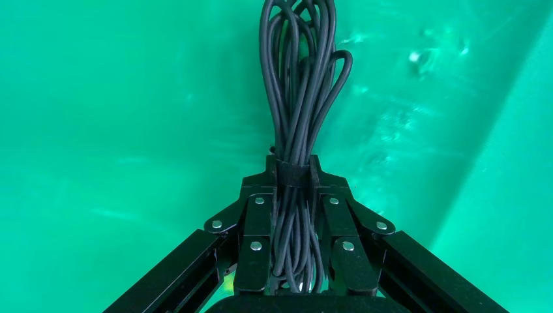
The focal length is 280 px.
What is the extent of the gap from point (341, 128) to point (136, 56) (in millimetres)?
130

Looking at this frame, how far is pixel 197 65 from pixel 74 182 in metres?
0.114

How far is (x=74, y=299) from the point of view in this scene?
0.204m

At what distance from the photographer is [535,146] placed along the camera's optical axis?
16.6cm

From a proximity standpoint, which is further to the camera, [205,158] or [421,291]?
[205,158]

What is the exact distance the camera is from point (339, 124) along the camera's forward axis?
0.171m

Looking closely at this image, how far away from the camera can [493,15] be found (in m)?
0.154

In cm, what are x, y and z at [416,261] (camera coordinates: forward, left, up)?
(8.9, -4.4, -3.2)

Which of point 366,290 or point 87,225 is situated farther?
point 87,225

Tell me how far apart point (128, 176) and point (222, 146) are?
0.067m

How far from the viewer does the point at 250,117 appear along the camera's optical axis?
0.172m

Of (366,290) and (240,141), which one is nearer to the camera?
(366,290)

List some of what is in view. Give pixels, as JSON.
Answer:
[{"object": "data cable", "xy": [296, 117]}]

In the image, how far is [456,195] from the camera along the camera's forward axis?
0.174 metres

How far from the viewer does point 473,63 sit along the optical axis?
15.9 centimetres

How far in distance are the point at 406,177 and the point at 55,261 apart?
0.246 metres

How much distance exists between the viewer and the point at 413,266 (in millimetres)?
88

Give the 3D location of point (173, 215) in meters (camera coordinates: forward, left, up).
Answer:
(0.187, 0.068, -0.037)
